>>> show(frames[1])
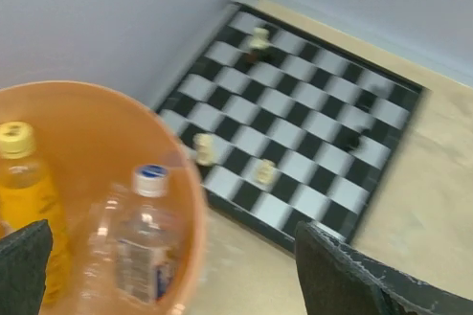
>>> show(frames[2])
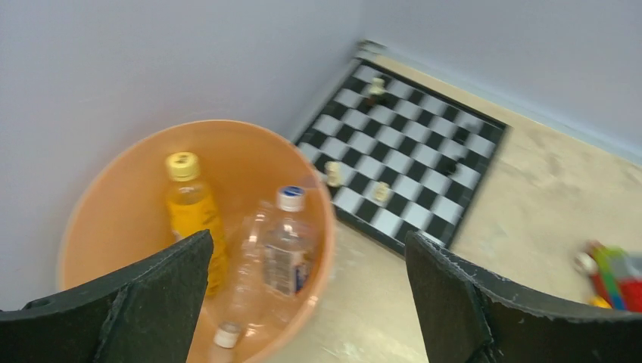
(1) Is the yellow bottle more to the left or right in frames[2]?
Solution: Left
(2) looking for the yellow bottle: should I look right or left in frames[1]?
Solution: Left
